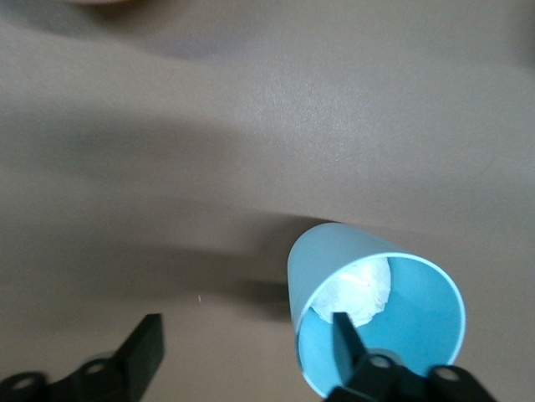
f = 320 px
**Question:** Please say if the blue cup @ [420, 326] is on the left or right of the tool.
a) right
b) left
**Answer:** a

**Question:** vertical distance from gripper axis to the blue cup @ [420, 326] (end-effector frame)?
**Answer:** down 0.4 cm

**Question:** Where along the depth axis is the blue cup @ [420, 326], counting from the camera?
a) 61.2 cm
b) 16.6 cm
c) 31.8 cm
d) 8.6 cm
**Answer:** b

